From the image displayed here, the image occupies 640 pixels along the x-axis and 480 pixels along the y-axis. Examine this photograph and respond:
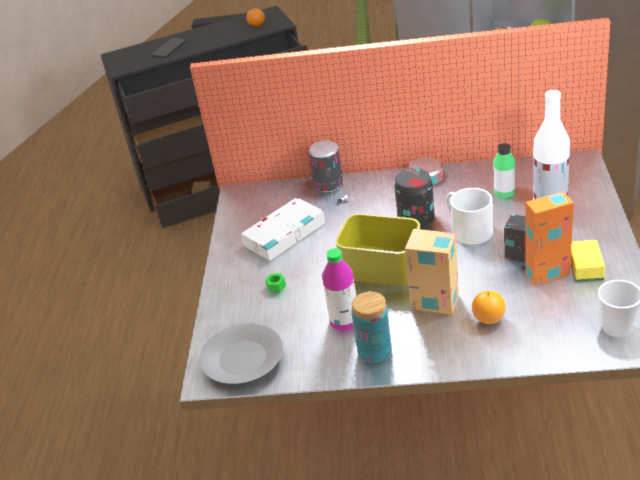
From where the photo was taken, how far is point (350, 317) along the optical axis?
1.859 meters

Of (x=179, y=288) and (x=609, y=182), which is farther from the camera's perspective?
(x=179, y=288)

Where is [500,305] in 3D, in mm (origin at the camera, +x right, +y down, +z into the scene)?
(354, 128, 1800)

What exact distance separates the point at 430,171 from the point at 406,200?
19.7 cm

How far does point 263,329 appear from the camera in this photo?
1884mm

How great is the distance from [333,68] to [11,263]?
185.4 cm

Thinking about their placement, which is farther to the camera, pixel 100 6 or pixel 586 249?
pixel 100 6

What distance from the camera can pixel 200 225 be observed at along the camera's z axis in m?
3.524

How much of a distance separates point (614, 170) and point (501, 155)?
1091 millimetres

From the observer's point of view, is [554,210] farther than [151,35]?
No

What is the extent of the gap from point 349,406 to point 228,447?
37.0 cm

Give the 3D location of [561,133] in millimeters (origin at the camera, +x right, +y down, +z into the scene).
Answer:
(514, -227, 1956)

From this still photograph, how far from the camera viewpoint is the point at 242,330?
6.215 feet

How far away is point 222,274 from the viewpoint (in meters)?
2.072

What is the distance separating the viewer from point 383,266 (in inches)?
76.47

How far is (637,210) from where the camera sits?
10.652 ft

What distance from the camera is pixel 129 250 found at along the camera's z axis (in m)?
3.456
